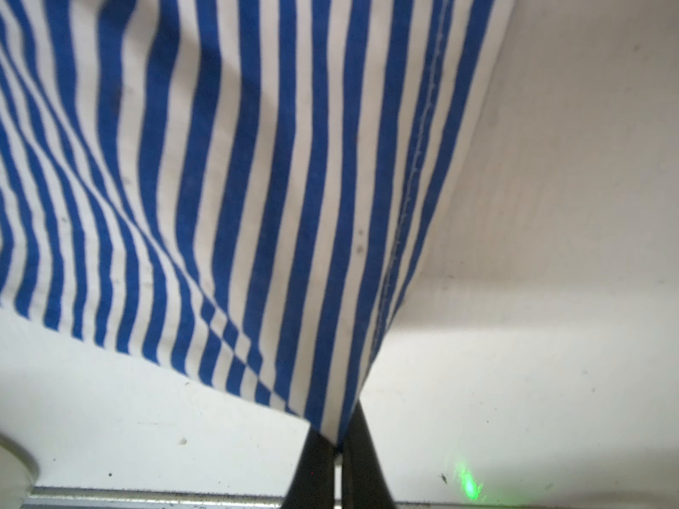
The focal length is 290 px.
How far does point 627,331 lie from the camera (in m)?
0.123

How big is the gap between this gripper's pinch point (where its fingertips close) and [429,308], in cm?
5.2

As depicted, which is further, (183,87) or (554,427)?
(554,427)

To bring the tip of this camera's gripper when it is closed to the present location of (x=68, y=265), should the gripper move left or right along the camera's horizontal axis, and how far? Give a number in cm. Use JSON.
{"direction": "left", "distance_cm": 8.6}

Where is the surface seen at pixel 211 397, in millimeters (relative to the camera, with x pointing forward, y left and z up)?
(132, 60, -62)

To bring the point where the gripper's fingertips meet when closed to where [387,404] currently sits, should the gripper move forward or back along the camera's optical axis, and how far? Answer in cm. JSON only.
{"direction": "forward", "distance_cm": 4.2}

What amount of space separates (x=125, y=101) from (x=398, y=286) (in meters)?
0.093

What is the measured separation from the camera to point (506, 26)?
0.246 ft

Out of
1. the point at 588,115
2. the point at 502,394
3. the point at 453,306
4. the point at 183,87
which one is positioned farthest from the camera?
the point at 502,394

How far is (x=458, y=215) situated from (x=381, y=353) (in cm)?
6.2

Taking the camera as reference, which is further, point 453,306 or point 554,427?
point 554,427

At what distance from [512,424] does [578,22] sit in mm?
155

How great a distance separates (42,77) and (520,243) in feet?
0.465

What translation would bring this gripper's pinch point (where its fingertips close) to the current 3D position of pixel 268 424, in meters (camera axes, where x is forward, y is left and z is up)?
(0.046, 0.033, -0.029)

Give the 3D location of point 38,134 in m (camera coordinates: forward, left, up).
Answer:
(0.067, 0.073, 0.027)

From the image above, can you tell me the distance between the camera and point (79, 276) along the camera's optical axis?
94mm

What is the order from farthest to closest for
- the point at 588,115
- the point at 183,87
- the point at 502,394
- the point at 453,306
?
the point at 502,394 > the point at 453,306 > the point at 588,115 > the point at 183,87

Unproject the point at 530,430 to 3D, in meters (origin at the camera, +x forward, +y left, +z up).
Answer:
(0.149, -0.097, -0.084)

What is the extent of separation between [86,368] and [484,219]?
0.170 m

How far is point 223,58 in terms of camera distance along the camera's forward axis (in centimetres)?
6.4

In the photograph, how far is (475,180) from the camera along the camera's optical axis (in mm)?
94

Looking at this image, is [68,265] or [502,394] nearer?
[68,265]

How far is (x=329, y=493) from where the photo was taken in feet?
0.200

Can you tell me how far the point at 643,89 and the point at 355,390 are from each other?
12.3cm

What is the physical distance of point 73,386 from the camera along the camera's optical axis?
0.125m

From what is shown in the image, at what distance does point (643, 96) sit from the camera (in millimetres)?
85

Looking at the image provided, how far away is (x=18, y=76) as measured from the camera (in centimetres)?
6.1
